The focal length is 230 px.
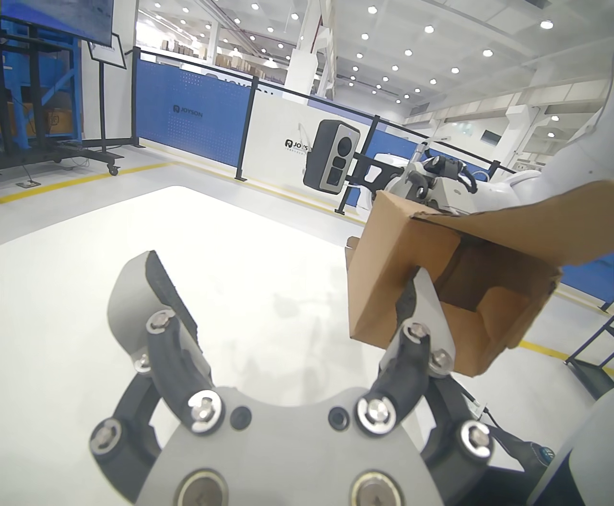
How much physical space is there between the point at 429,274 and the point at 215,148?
10.956ft

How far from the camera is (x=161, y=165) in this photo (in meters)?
2.697

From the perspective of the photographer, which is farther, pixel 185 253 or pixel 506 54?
pixel 506 54

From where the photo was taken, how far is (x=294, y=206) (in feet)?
9.265

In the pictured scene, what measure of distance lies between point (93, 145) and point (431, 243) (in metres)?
3.489

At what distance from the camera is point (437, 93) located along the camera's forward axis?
206.35 inches

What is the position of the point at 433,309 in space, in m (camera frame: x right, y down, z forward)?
(0.057, 0.021, 0.092)

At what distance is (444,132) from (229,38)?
525.4cm

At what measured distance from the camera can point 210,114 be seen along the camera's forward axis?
274.1 centimetres

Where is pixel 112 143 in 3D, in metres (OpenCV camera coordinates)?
(-2.234, -1.413, 2.702)

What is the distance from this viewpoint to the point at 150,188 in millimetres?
2040

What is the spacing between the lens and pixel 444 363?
2.97 inches

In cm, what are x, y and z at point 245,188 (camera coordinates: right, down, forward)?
(-59.8, -85.7, 285.9)

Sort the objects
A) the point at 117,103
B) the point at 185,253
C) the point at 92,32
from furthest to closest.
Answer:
the point at 117,103, the point at 92,32, the point at 185,253

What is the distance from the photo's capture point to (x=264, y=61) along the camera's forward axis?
4.719 meters

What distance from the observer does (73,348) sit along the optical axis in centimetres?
21.4

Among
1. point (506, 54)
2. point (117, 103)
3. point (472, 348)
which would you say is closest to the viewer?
point (472, 348)

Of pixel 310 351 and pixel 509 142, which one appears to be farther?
pixel 509 142

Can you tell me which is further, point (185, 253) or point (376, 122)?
point (376, 122)

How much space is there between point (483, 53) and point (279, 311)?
6086 mm

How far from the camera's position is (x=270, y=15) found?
13.464 feet

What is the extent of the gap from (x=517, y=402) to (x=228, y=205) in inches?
68.08

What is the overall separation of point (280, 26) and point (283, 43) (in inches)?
13.64
